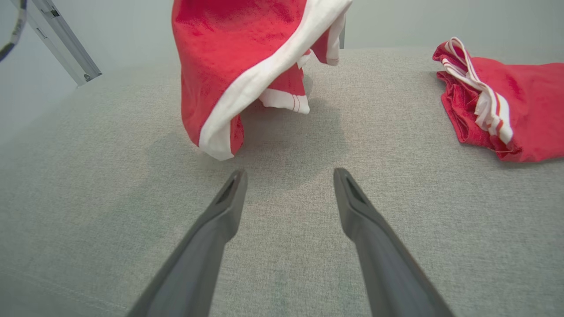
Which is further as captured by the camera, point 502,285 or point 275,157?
point 275,157

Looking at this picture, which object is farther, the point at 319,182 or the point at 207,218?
the point at 319,182

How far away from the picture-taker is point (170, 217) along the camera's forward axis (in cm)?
21.3

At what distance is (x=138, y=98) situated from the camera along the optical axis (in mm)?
373

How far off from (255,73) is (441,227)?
18.5 cm

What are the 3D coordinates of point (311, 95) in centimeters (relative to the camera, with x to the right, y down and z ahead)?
(4.1, -8.5, 30.0)

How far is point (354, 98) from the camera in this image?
284mm

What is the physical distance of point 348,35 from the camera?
672 millimetres

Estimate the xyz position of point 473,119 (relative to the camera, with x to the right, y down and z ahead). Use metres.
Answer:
(0.201, -0.041, 0.223)

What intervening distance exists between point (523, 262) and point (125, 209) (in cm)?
35.4

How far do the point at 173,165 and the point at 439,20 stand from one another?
779 mm

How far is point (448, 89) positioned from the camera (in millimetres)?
261

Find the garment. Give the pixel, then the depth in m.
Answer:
[228, 57], 0.147 m

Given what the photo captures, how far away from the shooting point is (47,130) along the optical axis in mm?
359

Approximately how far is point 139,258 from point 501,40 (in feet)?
3.170

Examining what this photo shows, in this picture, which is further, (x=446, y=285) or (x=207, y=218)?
(x=446, y=285)

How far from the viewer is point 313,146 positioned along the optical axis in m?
0.238

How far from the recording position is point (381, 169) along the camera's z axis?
20.9cm
